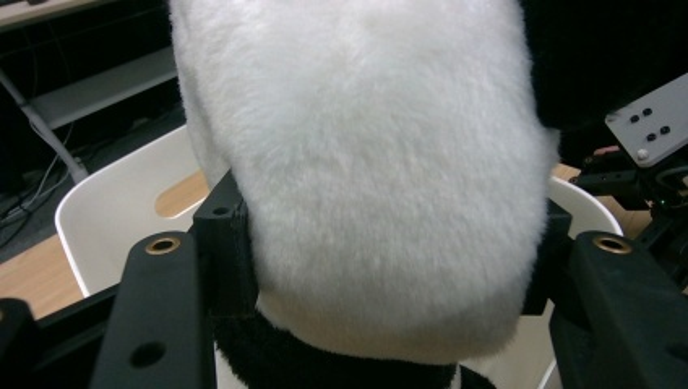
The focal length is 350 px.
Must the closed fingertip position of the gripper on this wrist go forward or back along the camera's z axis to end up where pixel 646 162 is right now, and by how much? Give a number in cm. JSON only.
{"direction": "forward", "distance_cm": 11.1}

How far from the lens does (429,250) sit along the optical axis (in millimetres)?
71

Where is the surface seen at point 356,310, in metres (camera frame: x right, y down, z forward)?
(0.003, 0.025, 0.075)

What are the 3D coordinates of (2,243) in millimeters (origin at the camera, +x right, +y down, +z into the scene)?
(-1407, 202, 1441)

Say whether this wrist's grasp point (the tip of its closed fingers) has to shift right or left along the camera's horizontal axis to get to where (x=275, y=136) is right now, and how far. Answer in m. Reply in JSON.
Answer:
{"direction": "left", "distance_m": 0.019}

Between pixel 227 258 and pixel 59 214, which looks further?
pixel 59 214

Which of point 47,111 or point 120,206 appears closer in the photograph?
point 120,206

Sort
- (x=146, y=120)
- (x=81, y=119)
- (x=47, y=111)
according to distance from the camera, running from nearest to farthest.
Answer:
(x=47, y=111) < (x=81, y=119) < (x=146, y=120)

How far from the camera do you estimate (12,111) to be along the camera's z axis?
1590 millimetres

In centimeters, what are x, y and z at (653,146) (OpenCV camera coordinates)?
(19.1, -3.0, 21.6)

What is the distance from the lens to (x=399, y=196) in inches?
2.77

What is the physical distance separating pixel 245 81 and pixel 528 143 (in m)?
0.060

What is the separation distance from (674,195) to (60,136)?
227.8 centimetres

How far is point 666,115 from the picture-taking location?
214 mm

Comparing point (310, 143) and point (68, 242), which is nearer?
point (310, 143)

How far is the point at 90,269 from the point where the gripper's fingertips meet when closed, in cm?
17.3

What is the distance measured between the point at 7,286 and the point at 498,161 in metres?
0.490

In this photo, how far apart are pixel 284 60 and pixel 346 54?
0.013 meters

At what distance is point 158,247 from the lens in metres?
0.075

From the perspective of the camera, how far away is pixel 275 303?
0.081m

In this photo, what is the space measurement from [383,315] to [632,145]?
0.240 m

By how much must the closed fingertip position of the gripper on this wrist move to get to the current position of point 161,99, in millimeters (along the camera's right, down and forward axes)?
(-1091, -562, 1972)

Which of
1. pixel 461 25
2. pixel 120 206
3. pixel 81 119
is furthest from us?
pixel 81 119

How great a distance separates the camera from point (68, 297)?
34.1cm

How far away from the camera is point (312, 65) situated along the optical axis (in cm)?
7.2

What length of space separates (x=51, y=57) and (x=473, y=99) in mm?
2148

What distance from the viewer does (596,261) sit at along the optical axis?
0.068 m
